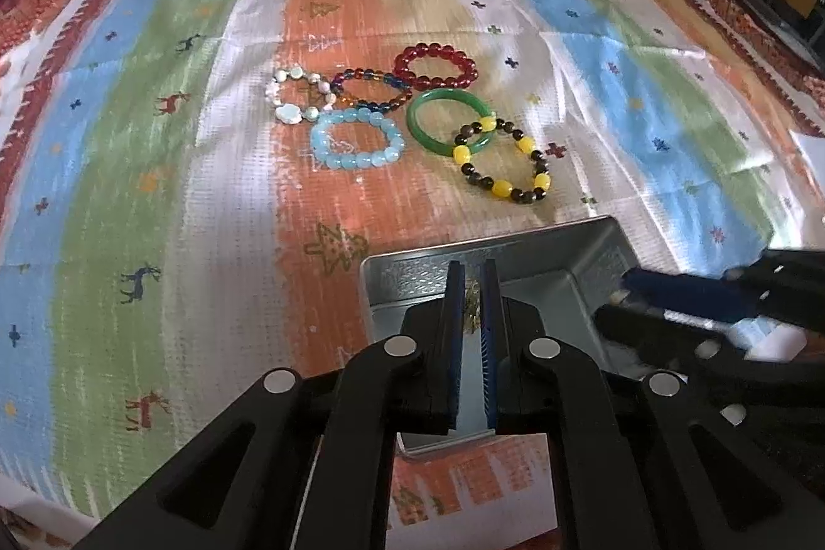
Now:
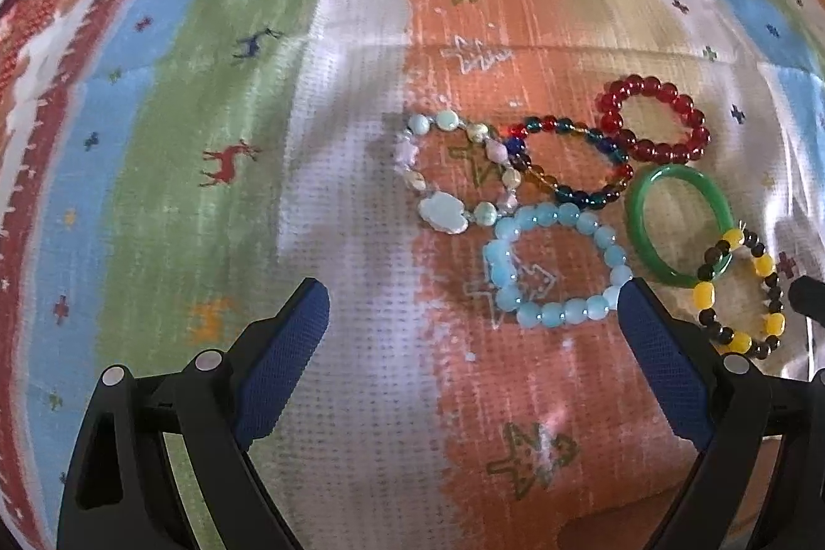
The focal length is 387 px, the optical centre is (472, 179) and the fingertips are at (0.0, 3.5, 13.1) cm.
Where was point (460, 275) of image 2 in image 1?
[296, 146]
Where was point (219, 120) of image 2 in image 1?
[167, 81]
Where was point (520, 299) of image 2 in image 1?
[327, 153]
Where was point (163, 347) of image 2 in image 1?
[118, 201]
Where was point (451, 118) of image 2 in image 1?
[299, 72]
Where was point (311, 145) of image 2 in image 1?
[219, 90]
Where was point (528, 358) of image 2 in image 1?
[334, 187]
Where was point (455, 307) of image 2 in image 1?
[292, 161]
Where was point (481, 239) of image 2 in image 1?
[309, 127]
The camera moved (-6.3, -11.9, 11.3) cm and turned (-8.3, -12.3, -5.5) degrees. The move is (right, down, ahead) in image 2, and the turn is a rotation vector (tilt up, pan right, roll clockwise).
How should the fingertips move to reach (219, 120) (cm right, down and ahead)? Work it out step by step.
In image 1: (167, 81)
Lens distortion: too large to triangulate
Depth by eye ≈ 18.5 cm
Right of the camera ≈ -14.5 cm
Down from the camera ≈ -3.4 cm
Offset = (right, down, depth) - fingertips = (-14.5, -3.4, 18.5) - (0.0, 3.5, 13.1) = (-14.5, -6.9, 5.4) cm
Would closing now pinch that exact spot? no
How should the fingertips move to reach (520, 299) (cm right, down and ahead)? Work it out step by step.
In image 1: (327, 153)
Lens distortion: small
Without the rotation = (327, 153) rotated by (8.3, 12.3, 5.5) degrees = (419, 89)
Parallax in y = 89 - 299 = -210 px
Pixels from centre = 89 - 179 = -90 px
Depth = (focal length × move down - pixels from centre × move ahead) / parallax = (387 × (-11.9) - (-90) × 11.3) / (-210) = (-4605.3 - (-1017)) / (-210) = -3588.3 / (-210) = 17.1 cm
Right of the camera ≈ 2.2 cm
Down from the camera ≈ 5.5 cm
Offset = (right, down, depth) - fingertips = (2.2, 5.5, 17.1) - (0.0, 3.5, 13.1) = (2.2, 2.0, 4.0) cm
Would closing now pinch that exact spot? no
